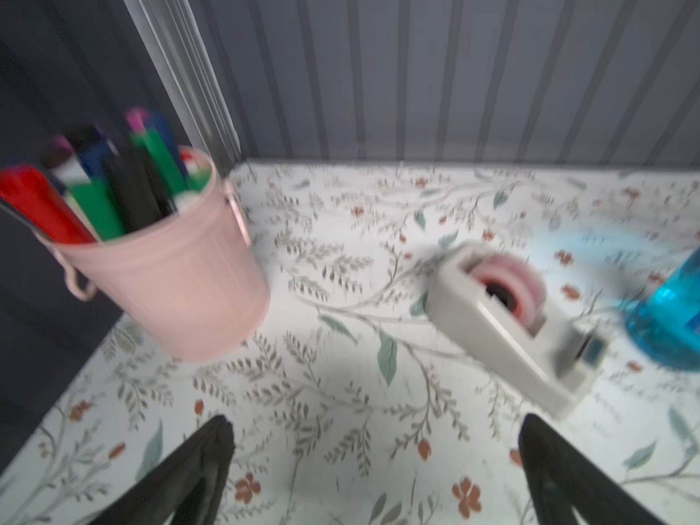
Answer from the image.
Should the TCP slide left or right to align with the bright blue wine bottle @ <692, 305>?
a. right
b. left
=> a. right
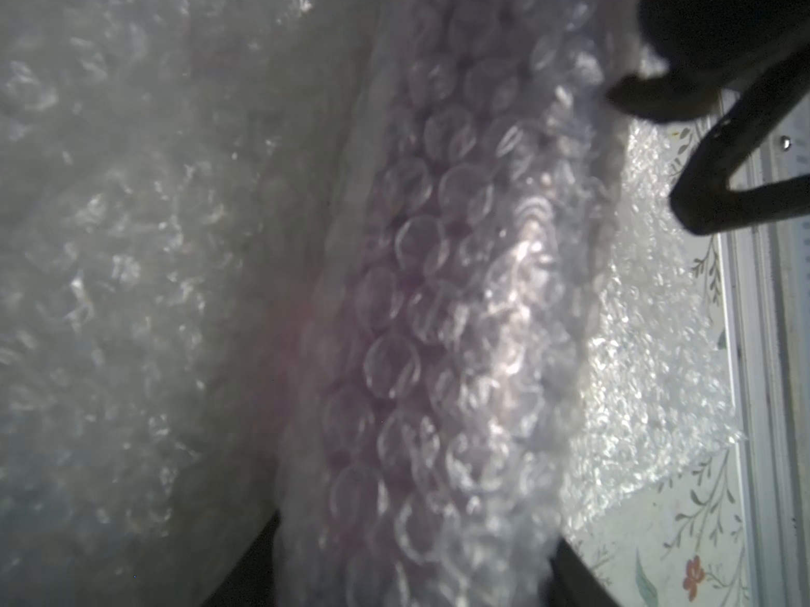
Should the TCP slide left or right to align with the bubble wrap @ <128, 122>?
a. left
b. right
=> a. left
